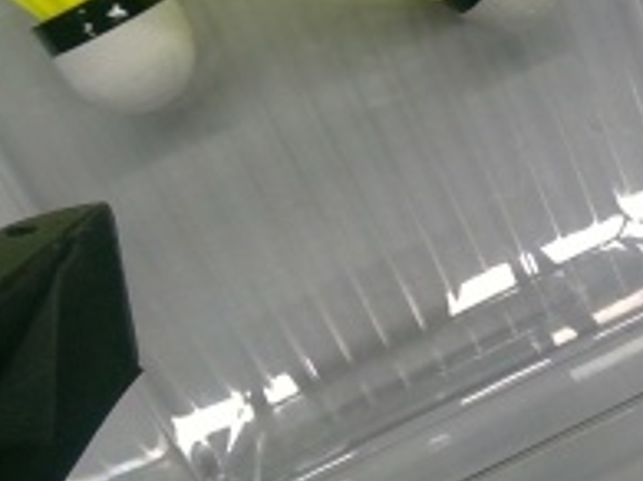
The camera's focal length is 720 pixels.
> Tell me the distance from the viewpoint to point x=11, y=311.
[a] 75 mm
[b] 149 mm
a
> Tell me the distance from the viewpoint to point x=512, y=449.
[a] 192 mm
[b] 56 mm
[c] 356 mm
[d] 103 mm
a
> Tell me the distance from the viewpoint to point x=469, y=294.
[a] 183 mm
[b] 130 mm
a
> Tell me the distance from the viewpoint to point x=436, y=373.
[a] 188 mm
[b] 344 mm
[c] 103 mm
a
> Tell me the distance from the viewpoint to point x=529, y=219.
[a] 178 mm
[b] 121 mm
a
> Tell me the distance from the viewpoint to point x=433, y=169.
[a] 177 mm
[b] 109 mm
a
